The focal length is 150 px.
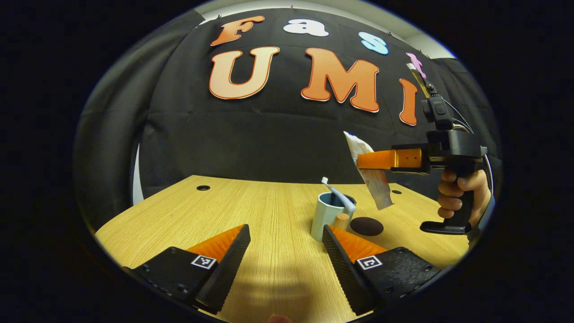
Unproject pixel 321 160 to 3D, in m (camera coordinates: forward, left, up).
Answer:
(0.634, -0.161, 0.026)

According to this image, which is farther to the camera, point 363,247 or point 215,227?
point 215,227

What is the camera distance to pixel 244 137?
57.6cm

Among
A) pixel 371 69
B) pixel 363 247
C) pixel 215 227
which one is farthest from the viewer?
pixel 371 69

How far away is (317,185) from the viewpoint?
651mm

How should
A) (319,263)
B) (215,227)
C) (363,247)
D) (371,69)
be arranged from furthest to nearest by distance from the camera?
(371,69)
(215,227)
(319,263)
(363,247)

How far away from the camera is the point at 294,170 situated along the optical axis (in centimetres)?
64.5

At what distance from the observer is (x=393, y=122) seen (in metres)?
0.54

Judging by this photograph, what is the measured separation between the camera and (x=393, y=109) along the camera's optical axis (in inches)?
20.18

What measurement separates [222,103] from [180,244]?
1.923 feet

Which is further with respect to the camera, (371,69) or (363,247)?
(371,69)

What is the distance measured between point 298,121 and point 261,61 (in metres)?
0.35

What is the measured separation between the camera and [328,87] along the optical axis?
1.664 feet

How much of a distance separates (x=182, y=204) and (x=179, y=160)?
0.36 meters

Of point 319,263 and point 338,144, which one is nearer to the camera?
point 319,263

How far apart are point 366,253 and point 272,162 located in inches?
22.43

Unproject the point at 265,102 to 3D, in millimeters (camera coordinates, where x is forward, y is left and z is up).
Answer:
(527, 83, 289)

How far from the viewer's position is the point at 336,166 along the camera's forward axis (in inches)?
25.58

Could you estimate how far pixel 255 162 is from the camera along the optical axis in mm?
621

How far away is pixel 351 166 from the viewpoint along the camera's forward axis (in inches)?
25.74

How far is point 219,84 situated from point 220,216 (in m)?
0.58

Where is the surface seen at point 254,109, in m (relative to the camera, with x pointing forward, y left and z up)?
(0.535, 0.129, 0.257)

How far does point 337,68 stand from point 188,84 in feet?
2.27
